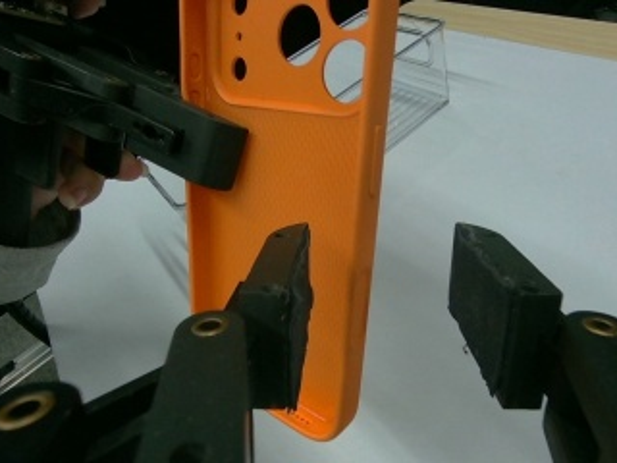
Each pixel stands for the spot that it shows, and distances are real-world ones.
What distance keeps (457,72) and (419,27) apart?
7.3cm

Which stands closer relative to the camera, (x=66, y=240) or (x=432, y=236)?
(x=66, y=240)

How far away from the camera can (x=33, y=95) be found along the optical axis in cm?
13.8

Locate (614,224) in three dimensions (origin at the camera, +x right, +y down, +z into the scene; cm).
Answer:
(18.8, -0.4, 24.0)

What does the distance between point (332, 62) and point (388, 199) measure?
25.3 centimetres

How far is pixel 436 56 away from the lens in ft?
1.198

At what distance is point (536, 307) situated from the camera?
0.065 metres

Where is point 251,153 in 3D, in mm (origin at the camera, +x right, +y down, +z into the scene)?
(-19, -27, 146)

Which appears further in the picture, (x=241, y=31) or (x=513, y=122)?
(x=513, y=122)

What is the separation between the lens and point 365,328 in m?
0.131

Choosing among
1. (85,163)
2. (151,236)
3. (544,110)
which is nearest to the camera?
(85,163)

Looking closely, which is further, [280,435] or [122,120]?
[280,435]

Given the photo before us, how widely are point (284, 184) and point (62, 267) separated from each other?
1.126 ft

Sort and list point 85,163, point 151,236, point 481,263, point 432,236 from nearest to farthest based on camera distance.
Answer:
point 481,263
point 85,163
point 432,236
point 151,236

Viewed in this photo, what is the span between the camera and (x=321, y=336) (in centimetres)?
14.2

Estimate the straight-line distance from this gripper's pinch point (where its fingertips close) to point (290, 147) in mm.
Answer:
49

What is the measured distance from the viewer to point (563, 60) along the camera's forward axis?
360mm

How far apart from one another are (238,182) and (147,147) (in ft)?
0.104

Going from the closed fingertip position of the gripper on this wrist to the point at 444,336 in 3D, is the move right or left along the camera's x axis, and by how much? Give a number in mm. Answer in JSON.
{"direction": "right", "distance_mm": 59}

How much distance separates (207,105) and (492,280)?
11.8cm

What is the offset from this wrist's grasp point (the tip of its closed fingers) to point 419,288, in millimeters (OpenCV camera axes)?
(51, 30, 149)

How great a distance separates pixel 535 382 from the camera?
0.067 meters

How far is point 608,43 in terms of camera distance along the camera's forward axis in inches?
15.21

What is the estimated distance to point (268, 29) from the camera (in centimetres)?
13.2

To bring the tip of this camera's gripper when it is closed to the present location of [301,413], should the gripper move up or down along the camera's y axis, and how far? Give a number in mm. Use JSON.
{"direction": "down", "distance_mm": 59}

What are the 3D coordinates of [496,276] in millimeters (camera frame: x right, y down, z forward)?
(33, 8, 71)

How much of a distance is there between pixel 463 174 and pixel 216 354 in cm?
28.9
